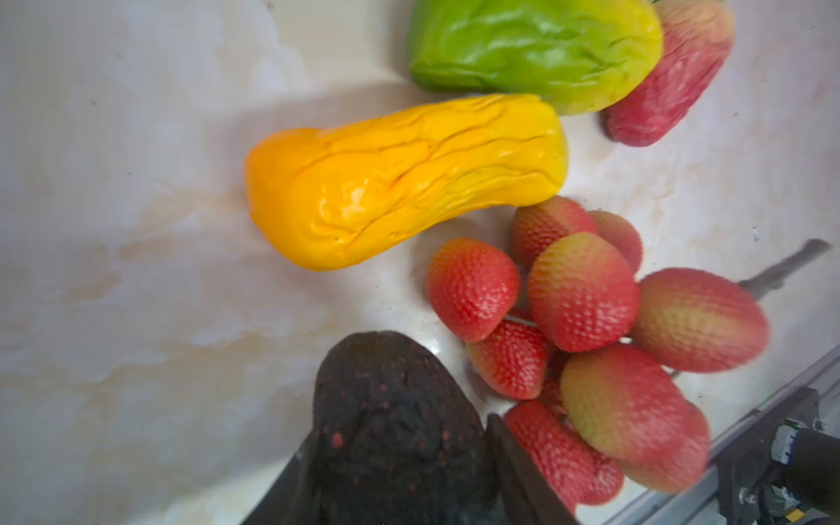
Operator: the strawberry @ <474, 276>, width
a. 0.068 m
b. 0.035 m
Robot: b. 0.035 m
